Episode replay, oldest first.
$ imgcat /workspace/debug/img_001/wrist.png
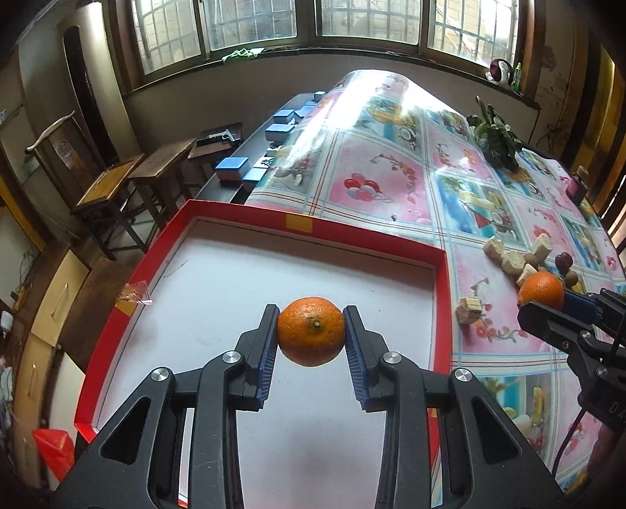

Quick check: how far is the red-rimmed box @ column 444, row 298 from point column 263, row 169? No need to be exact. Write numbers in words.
Twenty-six centimetres.
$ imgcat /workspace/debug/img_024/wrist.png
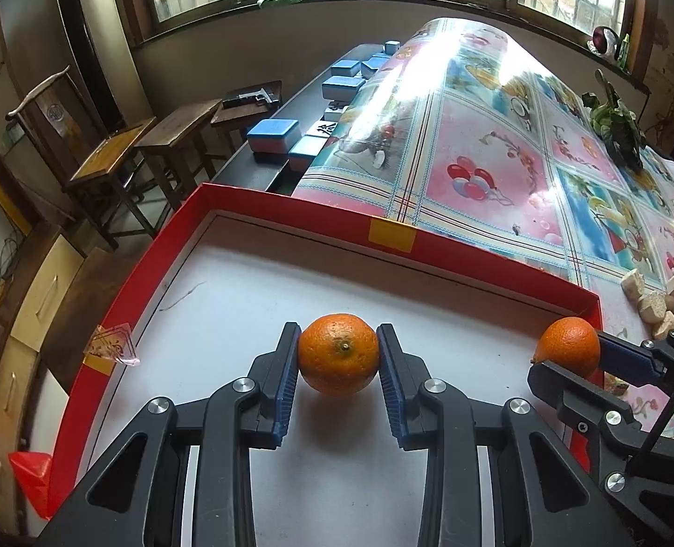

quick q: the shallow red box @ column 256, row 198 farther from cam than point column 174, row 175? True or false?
False.
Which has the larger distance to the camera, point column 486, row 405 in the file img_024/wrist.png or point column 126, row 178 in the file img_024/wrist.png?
Point column 126, row 178 in the file img_024/wrist.png.
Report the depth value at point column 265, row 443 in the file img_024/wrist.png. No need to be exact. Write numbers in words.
Seven centimetres.
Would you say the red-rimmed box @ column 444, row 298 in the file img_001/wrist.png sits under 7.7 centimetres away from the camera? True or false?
False.
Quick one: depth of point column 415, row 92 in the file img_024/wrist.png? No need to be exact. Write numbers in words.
Twenty-three centimetres.
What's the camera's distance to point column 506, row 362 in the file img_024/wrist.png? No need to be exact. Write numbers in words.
Thirteen centimetres.
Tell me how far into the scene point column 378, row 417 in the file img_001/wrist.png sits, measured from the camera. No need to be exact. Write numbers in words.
Fourteen centimetres.
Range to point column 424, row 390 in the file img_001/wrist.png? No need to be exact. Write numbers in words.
Six centimetres.
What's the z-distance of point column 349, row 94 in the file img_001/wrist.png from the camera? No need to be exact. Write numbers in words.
Thirty-seven centimetres.
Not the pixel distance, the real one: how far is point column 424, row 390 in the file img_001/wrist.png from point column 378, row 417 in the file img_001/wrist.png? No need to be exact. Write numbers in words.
Ten centimetres.
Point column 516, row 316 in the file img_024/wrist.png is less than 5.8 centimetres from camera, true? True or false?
False.
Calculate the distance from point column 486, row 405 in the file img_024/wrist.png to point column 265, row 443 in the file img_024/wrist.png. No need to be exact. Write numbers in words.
Seven centimetres.
